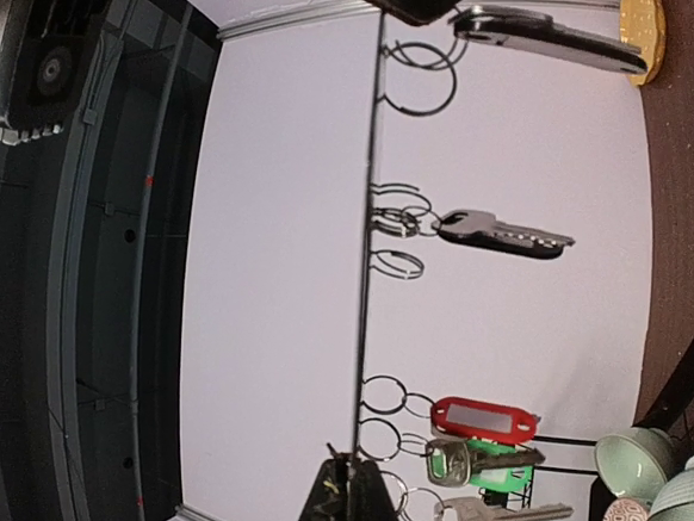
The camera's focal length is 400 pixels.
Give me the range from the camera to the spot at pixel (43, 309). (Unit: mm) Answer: ~1946 mm
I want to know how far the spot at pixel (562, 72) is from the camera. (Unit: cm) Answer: ~61.5 cm
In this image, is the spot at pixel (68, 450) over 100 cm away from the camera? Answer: yep
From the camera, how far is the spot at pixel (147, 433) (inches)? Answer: ~105.2 in
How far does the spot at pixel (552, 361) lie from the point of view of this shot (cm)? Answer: ~59.2 cm
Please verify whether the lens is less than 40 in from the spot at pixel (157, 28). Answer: nope
